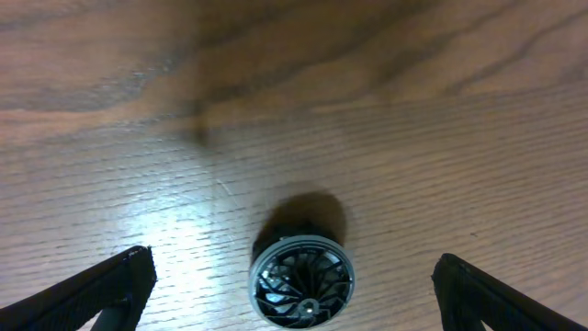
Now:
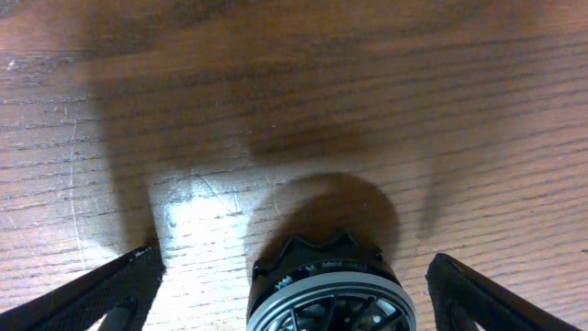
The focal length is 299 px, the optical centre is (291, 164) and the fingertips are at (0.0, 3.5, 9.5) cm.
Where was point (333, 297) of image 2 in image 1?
[300, 249]
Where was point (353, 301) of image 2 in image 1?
[311, 254]
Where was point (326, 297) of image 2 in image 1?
[295, 248]
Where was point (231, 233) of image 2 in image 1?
[239, 222]
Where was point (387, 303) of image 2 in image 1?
[332, 255]
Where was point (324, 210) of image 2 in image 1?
[296, 205]
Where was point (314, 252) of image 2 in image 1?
[291, 229]
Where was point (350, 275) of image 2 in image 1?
[310, 239]
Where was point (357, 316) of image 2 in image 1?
[313, 263]
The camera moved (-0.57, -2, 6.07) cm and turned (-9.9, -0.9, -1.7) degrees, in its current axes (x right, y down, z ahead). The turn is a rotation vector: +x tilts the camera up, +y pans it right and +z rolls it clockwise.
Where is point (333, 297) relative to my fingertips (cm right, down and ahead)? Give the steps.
Match in image 1: (300, 249)
Lens distortion: small
With the camera's turn undone = (300, 249) rotated by (9.9, 0.9, 1.7) degrees = (303, 196)
Shift in y = 196 − 297 = -101 px
Pixels from centre = 196 − 164 = 32 px
Depth = (focal length × move down − pixels from centre × move ahead) ÷ shift = (299 × (-2) − 32 × 6.07) ÷ (-101) = (-598 − 194.24) ÷ (-101) = -792.24 ÷ (-101) = 7.8 cm
Right of the camera = (x − centre x) × depth ÷ focal length = (333 − 291) × 7.8 ÷ 299 = 1.1 cm
Down from the camera = (y − centre y) × depth ÷ focal length = (297 − 164) × 7.8 ÷ 299 = 3.5 cm
From the fingertips = (right, down, depth) − fingertips = (1.1, 3.5, 7.8) − (0.0, 3.5, 9.5) = (1.1, 0.0, -1.7) cm
Between the fingers? yes
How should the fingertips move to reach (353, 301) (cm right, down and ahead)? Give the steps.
Match in image 1: (311, 254)
Lens distortion: small
With the camera's turn undone = (311, 254) rotated by (9.9, 0.9, 1.7) degrees = (313, 201)
Shift in y = 201 − 301 = -100 px
Pixels from centre = 201 − 164 = 37 px
Depth = (focal length × move down − pixels from centre × move ahead) ÷ shift = (299 × (-2) − 37 × 6.07) ÷ (-100) = (-598 − 224.59) ÷ (-100) = -822.59 ÷ (-100) = 8.2 cm
Right of the camera = (x − centre x) × depth ÷ focal length = (353 − 291) × 8.2 ÷ 299 = 1.7 cm
Down from the camera = (y − centre y) × depth ÷ focal length = (301 − 164) × 8.2 ÷ 299 = 3.8 cm
From the fingertips = (right, down, depth) − fingertips = (1.7, 3.8, 8.2) − (0.0, 3.5, 9.5) = (1.7, 0.3, -1.3) cm
Between the fingers? yes
